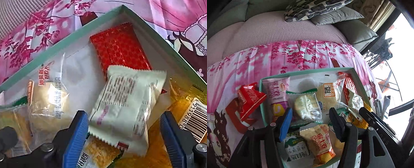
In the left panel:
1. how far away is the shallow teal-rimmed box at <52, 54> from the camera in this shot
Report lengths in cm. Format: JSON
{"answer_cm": 23.2}
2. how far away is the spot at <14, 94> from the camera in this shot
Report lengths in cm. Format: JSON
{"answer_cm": 24.8}
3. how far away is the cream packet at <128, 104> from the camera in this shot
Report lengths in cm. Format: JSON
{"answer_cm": 15.0}
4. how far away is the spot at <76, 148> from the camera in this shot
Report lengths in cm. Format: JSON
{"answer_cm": 9.3}
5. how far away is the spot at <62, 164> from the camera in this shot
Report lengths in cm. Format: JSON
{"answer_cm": 7.4}
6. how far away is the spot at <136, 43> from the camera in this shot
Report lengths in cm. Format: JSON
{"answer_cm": 20.7}
